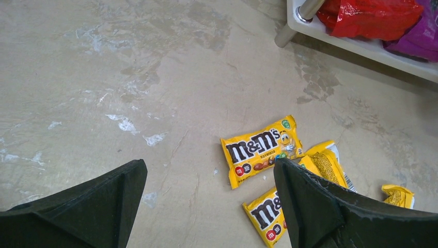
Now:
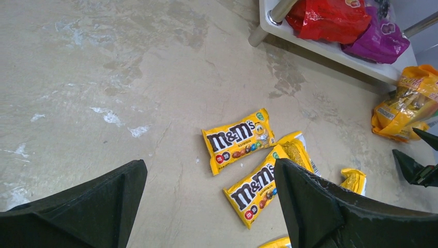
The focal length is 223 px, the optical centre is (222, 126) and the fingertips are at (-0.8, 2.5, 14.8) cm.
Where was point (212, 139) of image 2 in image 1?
[232, 150]
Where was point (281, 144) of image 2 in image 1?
[309, 156]
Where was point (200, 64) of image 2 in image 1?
[221, 67]
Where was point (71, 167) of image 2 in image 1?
[84, 176]
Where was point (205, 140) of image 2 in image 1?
[224, 150]
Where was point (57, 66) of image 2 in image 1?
[75, 73]
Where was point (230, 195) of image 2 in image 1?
[250, 211]
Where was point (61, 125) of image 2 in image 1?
[77, 133]
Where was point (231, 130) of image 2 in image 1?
[252, 140]
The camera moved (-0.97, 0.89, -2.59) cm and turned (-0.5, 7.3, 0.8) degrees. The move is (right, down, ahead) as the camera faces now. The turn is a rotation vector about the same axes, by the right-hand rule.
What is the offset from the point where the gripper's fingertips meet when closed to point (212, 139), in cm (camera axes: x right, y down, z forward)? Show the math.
In image 1: (232, 150)
Lens distortion: small
Without the rotation = (232, 150) rotated by (0.5, -7.3, -0.8) degrees = (204, 148)
Parallax in y = 148 - 139 = 9 px, too small to triangulate
Depth ≈ 31.0 cm
Right of the camera = (x - centre x) · depth / focal length = (212 - 222) · 31.0 / 223 = -1.4 cm
Down from the camera = (y - centre y) · depth / focal length = (139 - 126) · 31.0 / 223 = 1.8 cm
Offset = (right, down, depth) - fingertips = (-1.4, 1.8, 31.0) - (-0.8, 2.5, 14.8) = (-0.6, -0.7, 16.2) cm
If I closed now, would that point be between the fingertips? no
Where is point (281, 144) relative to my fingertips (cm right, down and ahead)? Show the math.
In image 1: (309, 156)
Lens distortion: small
Without the rotation = (309, 156) rotated by (0.5, -7.3, -0.8) degrees = (278, 152)
Parallax in y = 152 - 144 = 8 px, too small to triangulate
Depth ≈ 36.8 cm
Right of the camera = (x - centre x) · depth / focal length = (281 - 222) · 36.8 / 223 = 9.7 cm
Down from the camera = (y - centre y) · depth / focal length = (144 - 126) · 36.8 / 223 = 3.0 cm
Offset = (right, down, depth) - fingertips = (9.7, 3.0, 36.8) - (-0.8, 2.5, 14.8) = (10.5, 0.5, 22.0) cm
If I closed now, would that point be between the fingertips? no
